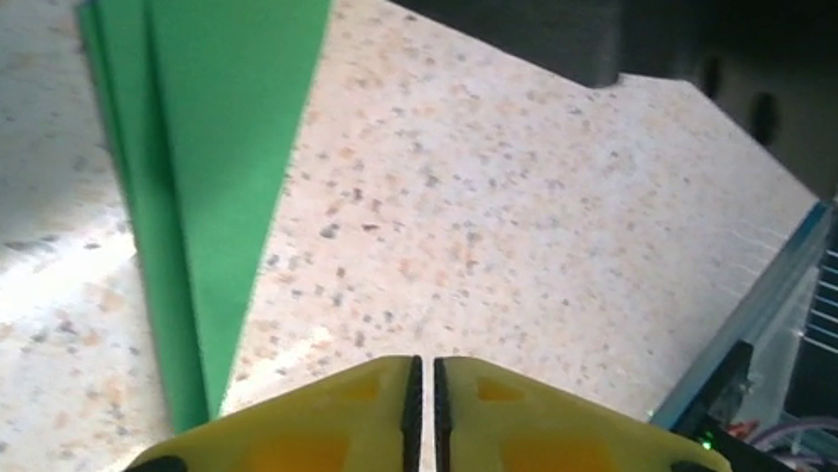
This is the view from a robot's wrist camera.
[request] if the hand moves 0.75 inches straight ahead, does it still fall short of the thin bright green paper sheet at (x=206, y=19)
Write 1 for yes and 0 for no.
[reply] 1
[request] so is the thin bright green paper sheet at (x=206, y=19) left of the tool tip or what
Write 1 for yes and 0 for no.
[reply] 1
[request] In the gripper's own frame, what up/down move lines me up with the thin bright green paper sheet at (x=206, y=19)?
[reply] 1.6 inches up
